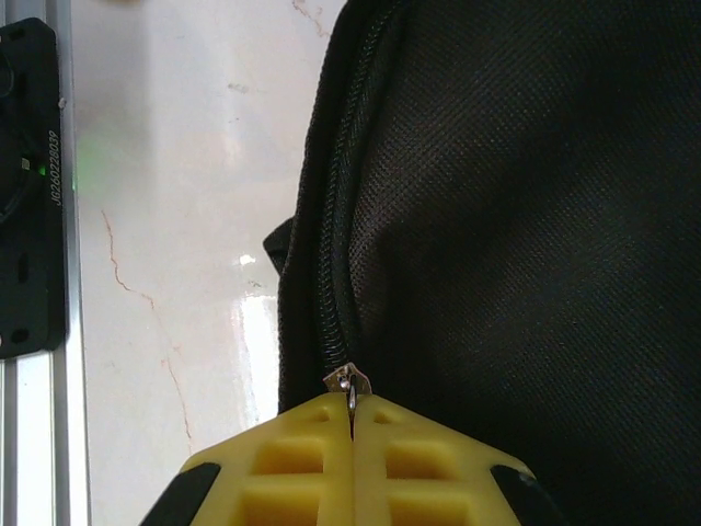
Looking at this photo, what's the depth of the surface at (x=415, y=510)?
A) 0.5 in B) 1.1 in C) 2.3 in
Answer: C
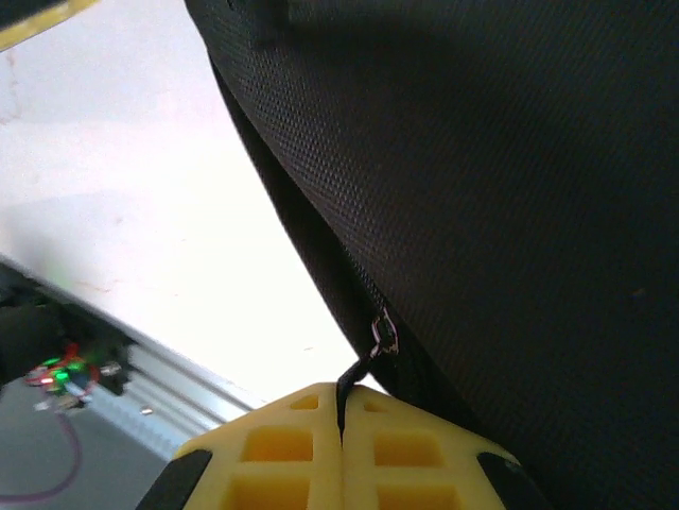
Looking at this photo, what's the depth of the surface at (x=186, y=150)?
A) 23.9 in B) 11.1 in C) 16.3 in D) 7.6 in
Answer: B
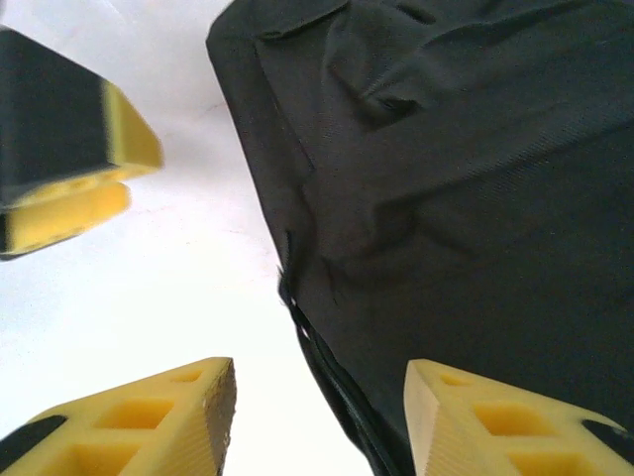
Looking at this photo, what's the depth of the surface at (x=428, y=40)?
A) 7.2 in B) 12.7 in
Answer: A
